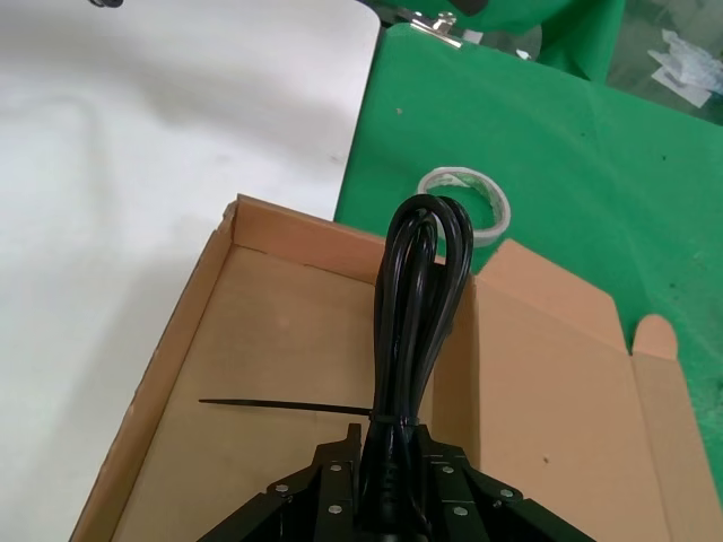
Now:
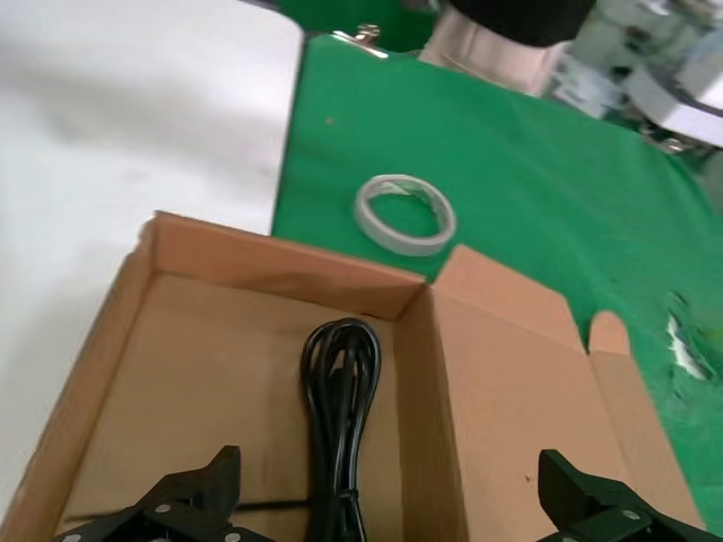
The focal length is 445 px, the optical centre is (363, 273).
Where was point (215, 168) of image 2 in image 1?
[290, 154]
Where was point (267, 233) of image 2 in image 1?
[332, 218]
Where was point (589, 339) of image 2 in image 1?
[633, 340]
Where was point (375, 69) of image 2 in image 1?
[449, 59]
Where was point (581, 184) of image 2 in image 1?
[652, 184]
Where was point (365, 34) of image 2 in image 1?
[442, 22]
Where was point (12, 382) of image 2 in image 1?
[122, 325]
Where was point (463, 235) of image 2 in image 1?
[515, 229]
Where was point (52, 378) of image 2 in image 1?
[150, 326]
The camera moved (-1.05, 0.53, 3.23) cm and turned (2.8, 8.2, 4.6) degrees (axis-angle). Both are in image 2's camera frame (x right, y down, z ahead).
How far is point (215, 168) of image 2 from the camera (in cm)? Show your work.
In image 1: (290, 154)
Lens distortion: small
With the camera's turn undone = (290, 154) rotated by (-2.8, -8.2, -4.6) degrees = (215, 182)
Shift in y = 182 - 168 = 14 px
Pixels from centre = 182 - 273 = -91 px
Depth = (focal length * move down - pixels from centre * move ahead) / shift = (445 * 0.53 - (-91) * 3.23) / 14 = (235.85 - (-293.93)) / 14 = 529.78 / 14 = 37.8 cm
